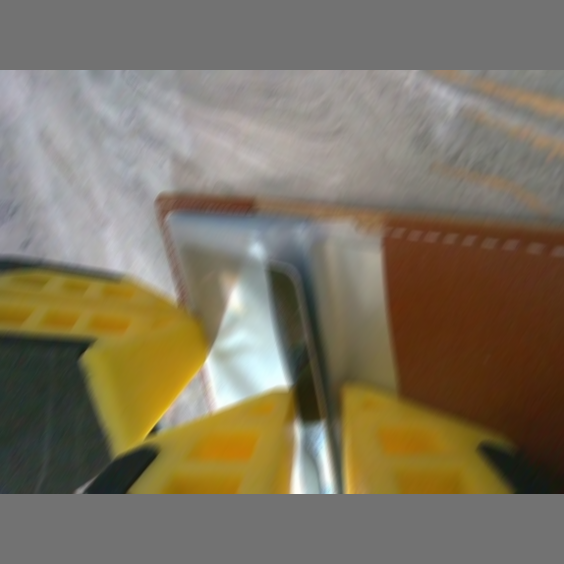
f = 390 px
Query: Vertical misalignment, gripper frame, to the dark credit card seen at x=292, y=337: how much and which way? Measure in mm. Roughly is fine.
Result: up: 16
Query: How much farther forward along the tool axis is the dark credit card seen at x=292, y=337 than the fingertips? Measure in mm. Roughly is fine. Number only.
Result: 5
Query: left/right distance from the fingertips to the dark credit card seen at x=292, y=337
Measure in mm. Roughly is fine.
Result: left: 6
